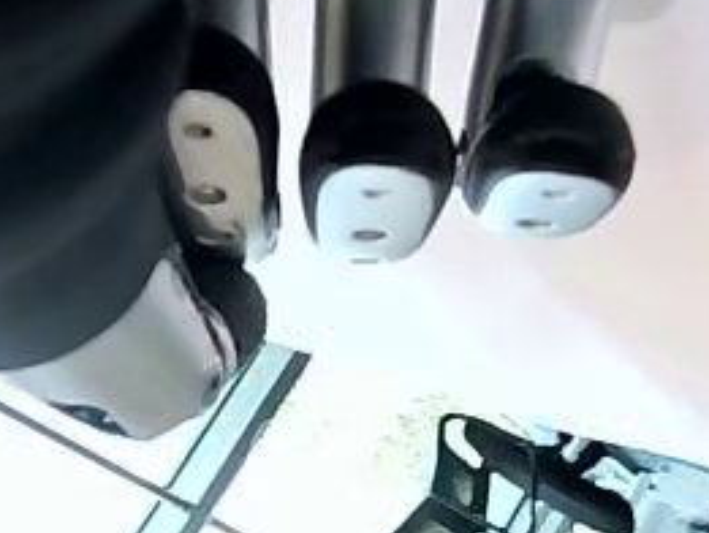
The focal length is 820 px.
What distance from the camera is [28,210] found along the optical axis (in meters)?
0.061

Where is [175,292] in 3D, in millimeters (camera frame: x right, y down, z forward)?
(-20, 3, 90)

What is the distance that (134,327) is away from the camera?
82 millimetres

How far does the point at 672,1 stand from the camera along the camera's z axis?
133 millimetres

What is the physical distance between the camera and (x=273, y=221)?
109 millimetres

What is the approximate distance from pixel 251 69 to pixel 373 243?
0.031 meters

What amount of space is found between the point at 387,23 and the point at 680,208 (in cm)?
8.5

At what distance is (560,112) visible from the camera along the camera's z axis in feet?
0.331

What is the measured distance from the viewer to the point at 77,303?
7.3 cm

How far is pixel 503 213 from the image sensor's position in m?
0.109

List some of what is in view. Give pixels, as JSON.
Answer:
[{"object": "black office chair", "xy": [577, 496]}]

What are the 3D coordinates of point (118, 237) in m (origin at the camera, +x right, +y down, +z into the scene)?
(-0.021, -0.002, 0.072)

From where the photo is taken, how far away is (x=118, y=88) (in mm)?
62

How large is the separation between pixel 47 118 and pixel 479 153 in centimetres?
6.2
